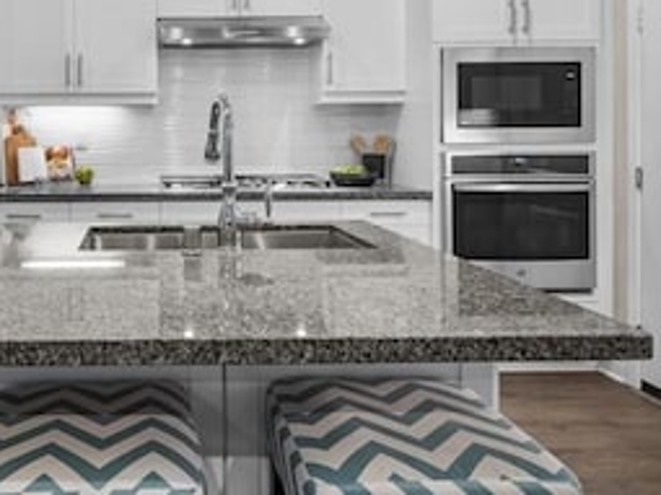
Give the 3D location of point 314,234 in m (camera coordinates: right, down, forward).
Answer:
(-0.05, -0.04, 2.29)

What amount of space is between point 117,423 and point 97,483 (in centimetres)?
18

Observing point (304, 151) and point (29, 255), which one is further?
point (304, 151)

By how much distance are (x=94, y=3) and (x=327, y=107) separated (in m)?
1.43

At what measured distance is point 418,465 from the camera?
1.23m

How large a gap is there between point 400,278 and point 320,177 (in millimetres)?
3214

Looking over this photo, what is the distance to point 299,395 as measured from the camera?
4.85 ft

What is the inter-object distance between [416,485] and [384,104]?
3.71 m

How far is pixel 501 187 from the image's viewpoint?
4250mm

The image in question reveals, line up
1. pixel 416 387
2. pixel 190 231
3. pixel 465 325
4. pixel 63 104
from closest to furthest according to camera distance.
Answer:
pixel 465 325
pixel 416 387
pixel 190 231
pixel 63 104

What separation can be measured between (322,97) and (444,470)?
3.39 meters

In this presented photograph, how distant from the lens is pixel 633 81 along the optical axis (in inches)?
165

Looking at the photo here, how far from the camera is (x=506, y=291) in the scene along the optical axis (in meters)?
1.45

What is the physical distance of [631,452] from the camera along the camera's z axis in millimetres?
3537

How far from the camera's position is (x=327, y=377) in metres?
1.61

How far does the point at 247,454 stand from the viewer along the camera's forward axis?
1.62 metres

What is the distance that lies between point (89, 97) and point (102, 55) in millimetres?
228

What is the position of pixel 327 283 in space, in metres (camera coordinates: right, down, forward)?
(-0.01, 0.06, 1.45)

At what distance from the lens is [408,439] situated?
1.30 m

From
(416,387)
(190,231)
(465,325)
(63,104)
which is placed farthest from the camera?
(63,104)

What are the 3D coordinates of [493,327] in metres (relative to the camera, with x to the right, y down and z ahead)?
(0.20, 0.10, 1.18)

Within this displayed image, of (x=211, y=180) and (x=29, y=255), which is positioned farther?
(x=211, y=180)

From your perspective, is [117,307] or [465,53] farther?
[465,53]
